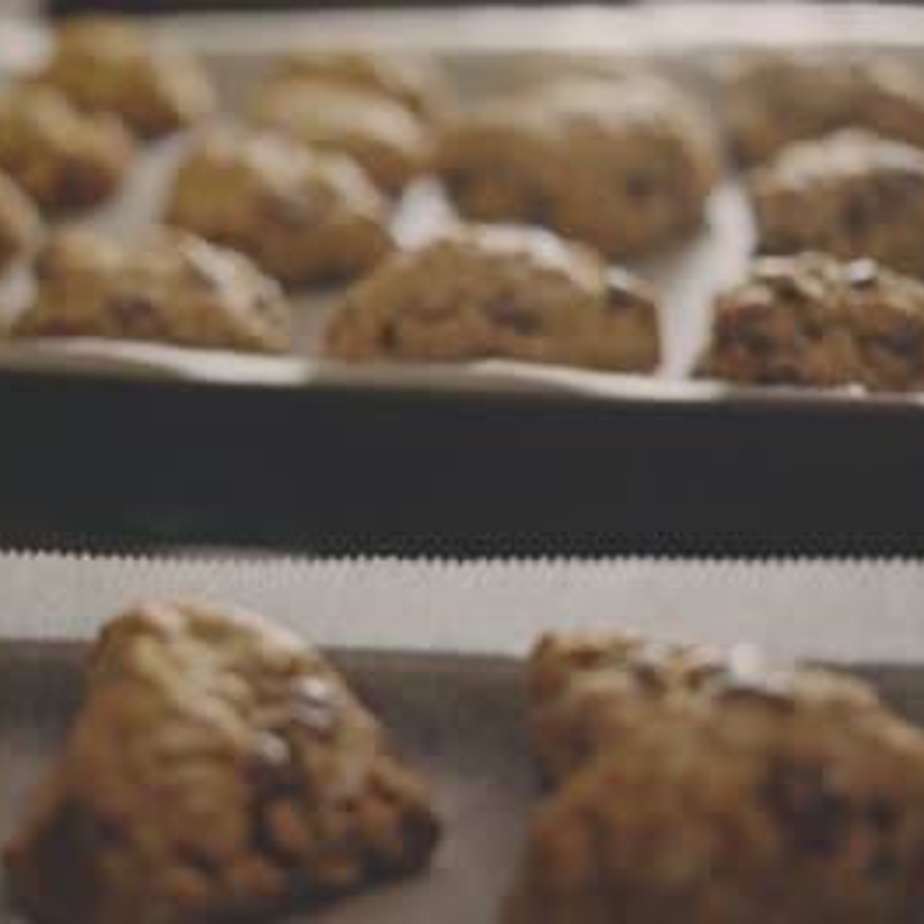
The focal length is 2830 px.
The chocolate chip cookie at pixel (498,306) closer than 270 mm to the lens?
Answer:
No.
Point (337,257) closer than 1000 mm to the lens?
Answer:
Yes.
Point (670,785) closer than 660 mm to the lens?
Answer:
Yes.
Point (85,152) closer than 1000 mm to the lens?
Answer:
Yes.
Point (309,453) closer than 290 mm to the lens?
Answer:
No.
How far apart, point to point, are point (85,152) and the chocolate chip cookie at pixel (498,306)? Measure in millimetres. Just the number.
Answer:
167
